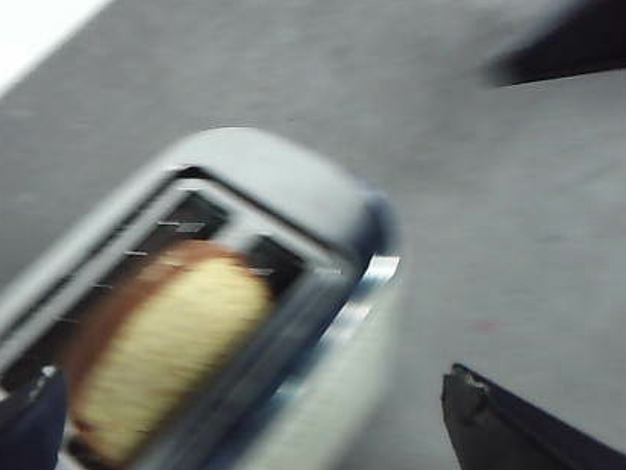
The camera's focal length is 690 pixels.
camera to the grey table seen at (519, 188) distance pls
a. 0.581 metres
b. 1.042 metres
a

If you measured straight from the toaster seen at (346, 343) to the grey table seen at (519, 188) with a ruler, what would you get?
a. 0.305 metres
b. 0.613 metres
a

What depth does the camera see the spot at pixel (182, 123) at?
a. 0.644 metres
b. 0.418 metres
c. 0.990 metres
d. 1.522 metres
a

